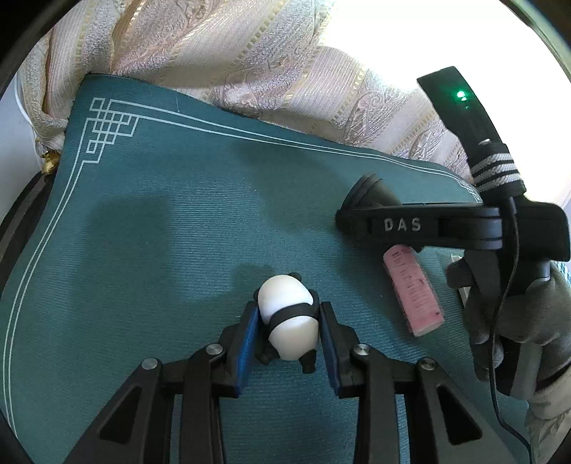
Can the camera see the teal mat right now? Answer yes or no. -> Yes.
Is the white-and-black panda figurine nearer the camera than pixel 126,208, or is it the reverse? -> The white-and-black panda figurine.
